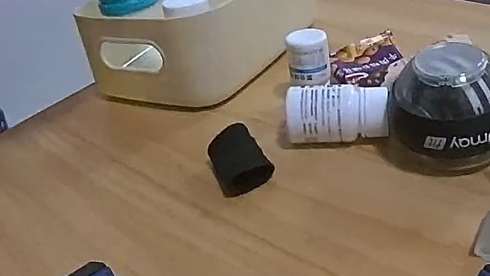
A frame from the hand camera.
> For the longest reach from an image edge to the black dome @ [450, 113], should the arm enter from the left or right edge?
Left.
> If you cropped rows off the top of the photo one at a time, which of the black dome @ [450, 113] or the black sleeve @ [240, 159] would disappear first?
The black dome.
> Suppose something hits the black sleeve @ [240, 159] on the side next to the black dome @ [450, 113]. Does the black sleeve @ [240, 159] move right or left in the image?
Left.
